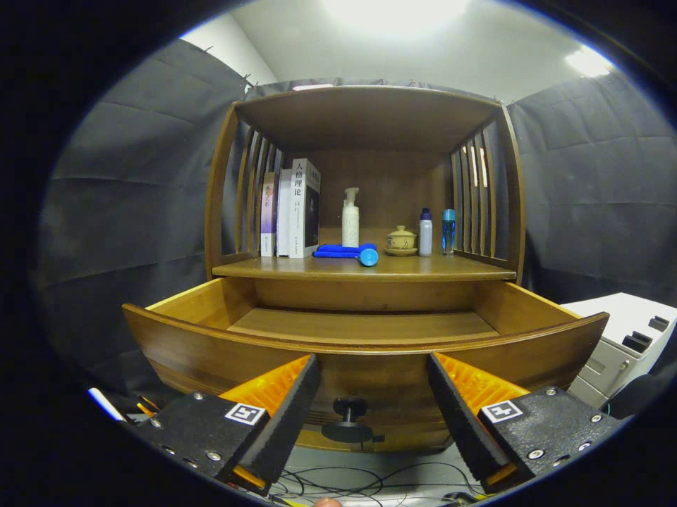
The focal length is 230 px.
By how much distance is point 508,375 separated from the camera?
4.76 inches

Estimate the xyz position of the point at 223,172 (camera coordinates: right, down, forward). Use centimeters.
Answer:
(-22.4, -17.6, 37.9)

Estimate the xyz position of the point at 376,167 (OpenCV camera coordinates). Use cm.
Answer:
(10.9, -30.0, 65.2)

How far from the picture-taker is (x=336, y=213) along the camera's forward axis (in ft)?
2.239

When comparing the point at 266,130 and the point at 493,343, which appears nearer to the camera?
the point at 493,343

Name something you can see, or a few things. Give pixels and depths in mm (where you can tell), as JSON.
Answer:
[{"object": "countertop", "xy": [407, 267]}, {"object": "white ceiling", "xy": [364, 56]}, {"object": "pulled-out drawer", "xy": [364, 352], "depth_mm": 134}]

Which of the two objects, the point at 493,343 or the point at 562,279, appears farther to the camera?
the point at 562,279

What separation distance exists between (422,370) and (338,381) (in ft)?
0.193

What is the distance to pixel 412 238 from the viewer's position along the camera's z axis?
549mm

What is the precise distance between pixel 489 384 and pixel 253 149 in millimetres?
623

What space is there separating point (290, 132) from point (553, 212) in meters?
1.171

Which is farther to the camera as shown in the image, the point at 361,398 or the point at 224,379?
the point at 224,379

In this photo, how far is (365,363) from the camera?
13.4 cm

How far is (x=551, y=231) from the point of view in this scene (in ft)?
2.439

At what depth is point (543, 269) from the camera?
31.01 inches

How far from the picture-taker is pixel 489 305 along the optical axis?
0.357 meters

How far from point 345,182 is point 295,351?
62.1 cm

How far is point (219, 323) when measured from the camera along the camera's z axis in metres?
0.349
